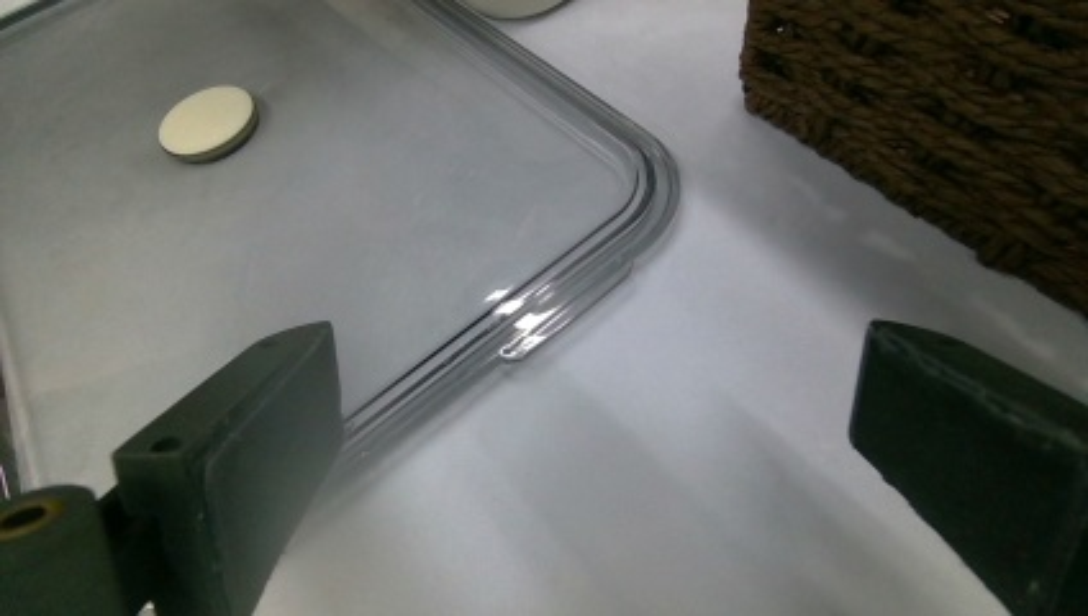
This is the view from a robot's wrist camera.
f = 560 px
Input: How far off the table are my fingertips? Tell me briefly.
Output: To bring its tips level with the table, the hand must descend 2.5 centimeters.
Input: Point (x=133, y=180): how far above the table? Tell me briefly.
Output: Relative to the table, the height of point (x=133, y=180) is 0.0 centimeters.
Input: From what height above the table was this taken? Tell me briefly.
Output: The lens's height over the table is 12.6 centimeters.
